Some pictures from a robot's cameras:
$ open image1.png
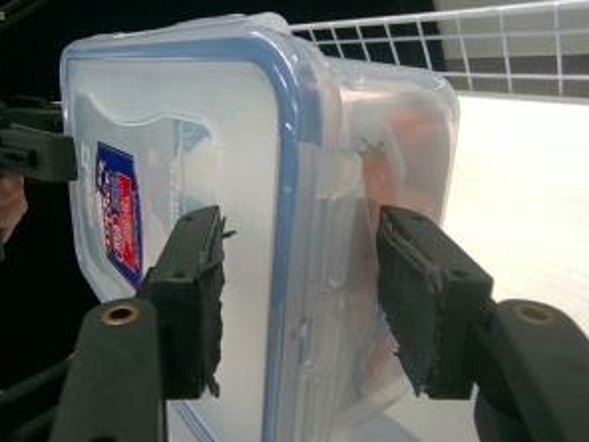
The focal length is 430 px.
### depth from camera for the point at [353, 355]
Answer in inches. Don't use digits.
four inches

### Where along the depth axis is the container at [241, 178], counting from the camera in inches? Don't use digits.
four inches

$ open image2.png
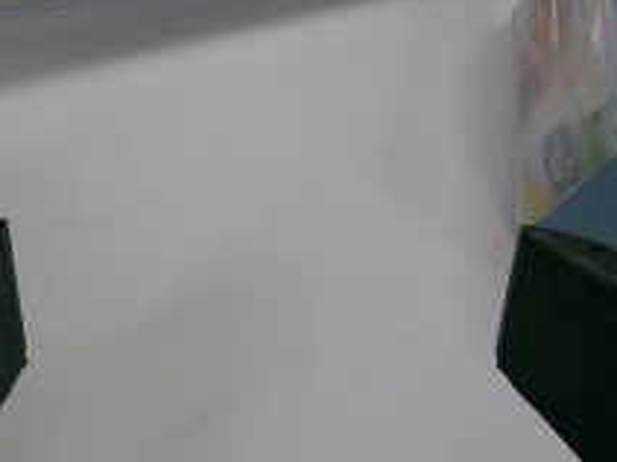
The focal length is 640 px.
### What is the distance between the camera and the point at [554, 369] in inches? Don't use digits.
four inches

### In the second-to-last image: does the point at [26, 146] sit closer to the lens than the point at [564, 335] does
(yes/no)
no

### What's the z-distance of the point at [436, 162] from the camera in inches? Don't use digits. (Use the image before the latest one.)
five inches

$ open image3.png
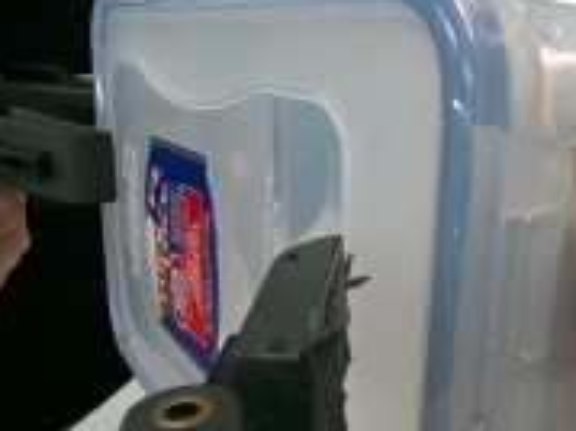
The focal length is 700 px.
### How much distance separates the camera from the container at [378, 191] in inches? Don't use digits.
four inches

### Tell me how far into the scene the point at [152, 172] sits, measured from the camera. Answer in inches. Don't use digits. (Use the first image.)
seven inches

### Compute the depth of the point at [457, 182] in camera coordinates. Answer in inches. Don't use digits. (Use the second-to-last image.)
eleven inches

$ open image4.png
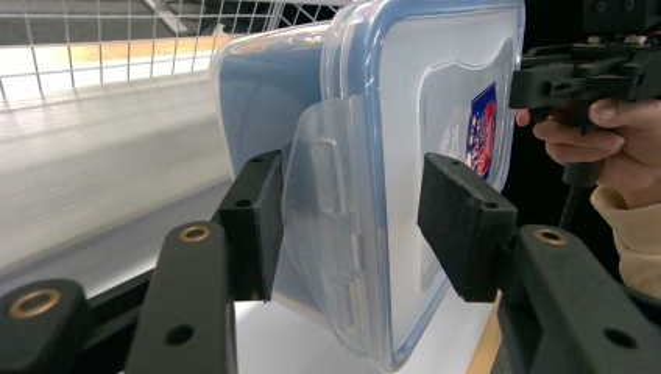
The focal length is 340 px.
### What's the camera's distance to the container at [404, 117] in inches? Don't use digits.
five inches

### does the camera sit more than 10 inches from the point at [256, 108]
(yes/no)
no

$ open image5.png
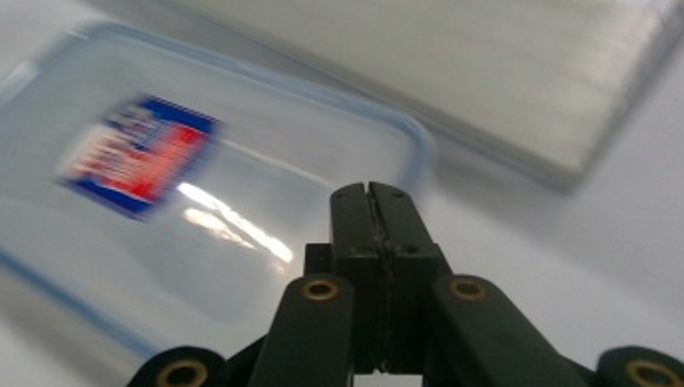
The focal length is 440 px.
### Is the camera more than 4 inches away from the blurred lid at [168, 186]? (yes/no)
yes

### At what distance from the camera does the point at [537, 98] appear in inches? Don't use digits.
ten inches

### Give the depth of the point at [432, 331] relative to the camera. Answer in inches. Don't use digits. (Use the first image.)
three inches

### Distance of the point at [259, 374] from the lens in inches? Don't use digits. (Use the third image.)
three inches

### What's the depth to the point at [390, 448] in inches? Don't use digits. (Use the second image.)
eight inches

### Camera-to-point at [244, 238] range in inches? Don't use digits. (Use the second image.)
nine inches

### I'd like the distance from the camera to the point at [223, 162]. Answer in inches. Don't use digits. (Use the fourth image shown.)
fourteen inches

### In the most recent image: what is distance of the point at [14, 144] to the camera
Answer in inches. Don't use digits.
ten inches

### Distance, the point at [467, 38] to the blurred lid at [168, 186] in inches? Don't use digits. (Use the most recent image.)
eight inches

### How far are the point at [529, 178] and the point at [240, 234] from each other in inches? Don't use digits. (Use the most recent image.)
six inches

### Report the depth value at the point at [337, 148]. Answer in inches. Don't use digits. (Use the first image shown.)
three inches

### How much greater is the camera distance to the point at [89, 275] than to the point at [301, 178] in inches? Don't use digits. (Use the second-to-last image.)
five inches

